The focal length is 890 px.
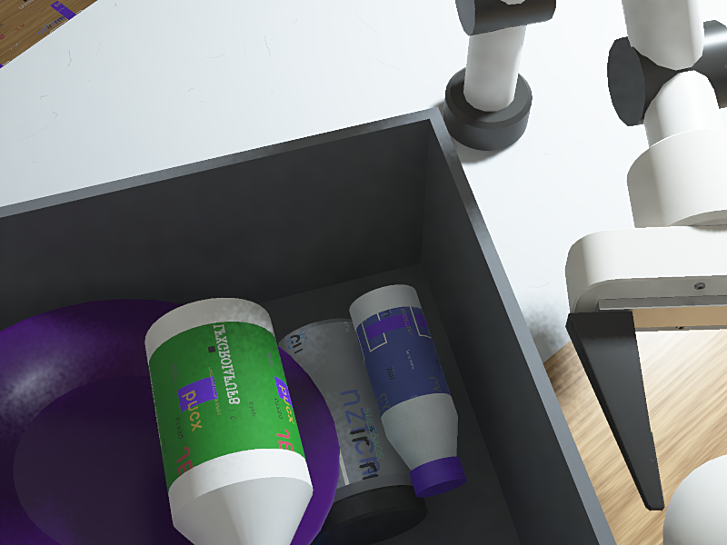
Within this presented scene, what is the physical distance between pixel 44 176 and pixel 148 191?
25.3 cm

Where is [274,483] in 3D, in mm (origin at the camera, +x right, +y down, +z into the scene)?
(-41, 98, 413)

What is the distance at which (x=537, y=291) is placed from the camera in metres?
0.657

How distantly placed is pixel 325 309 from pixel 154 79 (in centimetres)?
27.5

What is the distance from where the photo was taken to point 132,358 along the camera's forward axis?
0.547 metres

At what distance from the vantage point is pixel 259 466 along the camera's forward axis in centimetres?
41.3

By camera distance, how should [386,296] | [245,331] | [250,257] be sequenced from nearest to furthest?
[245,331]
[386,296]
[250,257]

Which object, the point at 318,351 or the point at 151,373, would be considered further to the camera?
the point at 318,351

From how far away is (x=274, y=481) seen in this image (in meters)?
0.413

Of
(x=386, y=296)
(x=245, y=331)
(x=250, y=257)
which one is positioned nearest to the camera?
(x=245, y=331)

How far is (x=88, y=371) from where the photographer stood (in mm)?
534

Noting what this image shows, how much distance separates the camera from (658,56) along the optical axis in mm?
498

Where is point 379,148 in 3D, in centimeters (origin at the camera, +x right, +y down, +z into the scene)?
(1.0, -7.4, 53.4)

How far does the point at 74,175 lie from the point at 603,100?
441 mm

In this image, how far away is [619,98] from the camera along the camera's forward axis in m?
0.541

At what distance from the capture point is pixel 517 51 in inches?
25.53

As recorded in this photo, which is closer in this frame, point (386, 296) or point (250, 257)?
point (386, 296)

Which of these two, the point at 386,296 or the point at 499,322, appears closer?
the point at 499,322

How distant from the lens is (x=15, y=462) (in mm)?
477

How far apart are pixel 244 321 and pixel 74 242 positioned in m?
0.139

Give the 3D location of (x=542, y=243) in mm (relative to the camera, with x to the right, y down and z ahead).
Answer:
(136, -22, 678)

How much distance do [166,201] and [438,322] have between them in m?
0.222

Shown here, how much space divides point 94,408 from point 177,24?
417 millimetres
